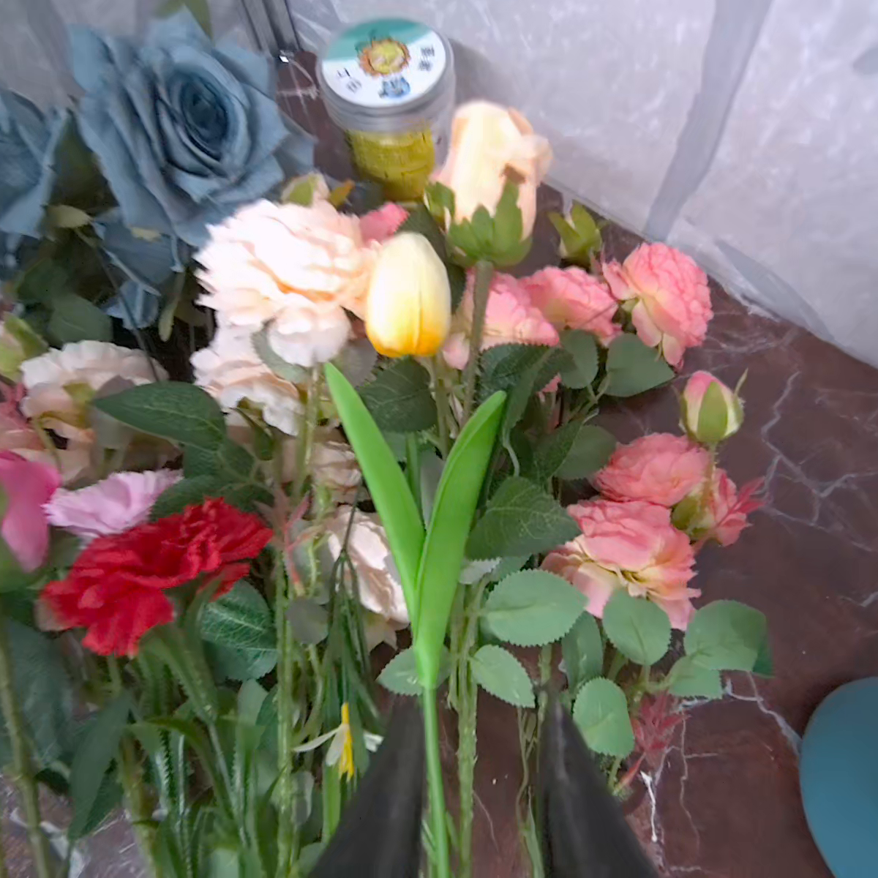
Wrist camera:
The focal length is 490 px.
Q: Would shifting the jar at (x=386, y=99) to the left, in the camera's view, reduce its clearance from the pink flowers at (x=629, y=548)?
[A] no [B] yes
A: A
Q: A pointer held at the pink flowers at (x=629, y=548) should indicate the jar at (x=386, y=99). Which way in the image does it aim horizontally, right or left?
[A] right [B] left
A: B
